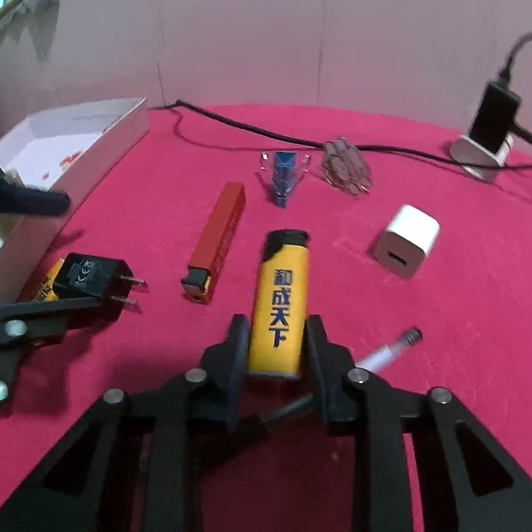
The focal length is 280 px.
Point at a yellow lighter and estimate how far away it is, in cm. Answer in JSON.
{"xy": [280, 305], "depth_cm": 12.1}
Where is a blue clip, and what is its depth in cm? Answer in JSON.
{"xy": [285, 173], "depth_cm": 16.5}
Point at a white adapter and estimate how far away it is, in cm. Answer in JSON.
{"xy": [465, 151], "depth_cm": 21.5}
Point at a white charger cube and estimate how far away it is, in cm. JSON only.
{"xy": [408, 240], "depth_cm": 13.2}
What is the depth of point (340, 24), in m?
0.22
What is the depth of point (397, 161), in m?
0.22
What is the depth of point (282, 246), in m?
0.14
